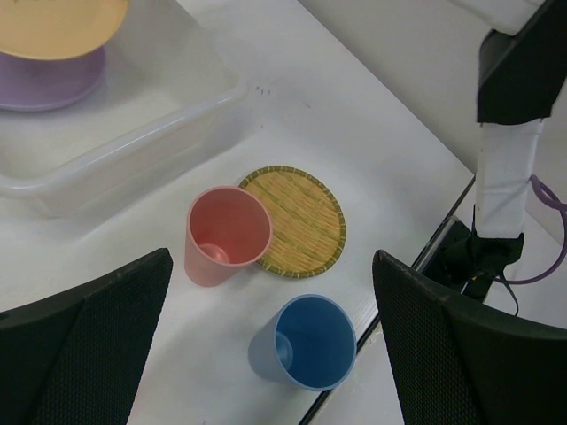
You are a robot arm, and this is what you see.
Query: If the screen darkens row by row starting at the bottom, which of the blue cup at [304, 349] or the pink cup at [229, 223] goes dark first?
Result: the blue cup
Query: In the camera's view, shifting the gripper which way, right or left, would widen the sideways gap to the pink cup at [229, 223]?
Result: right
